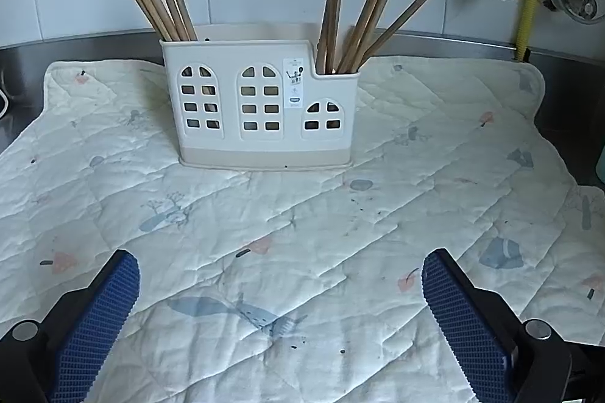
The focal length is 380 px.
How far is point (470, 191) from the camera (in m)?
0.357
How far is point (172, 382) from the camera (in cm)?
20.2
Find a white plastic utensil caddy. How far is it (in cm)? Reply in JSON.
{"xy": [250, 101], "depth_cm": 36.3}
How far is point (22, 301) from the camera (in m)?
0.242
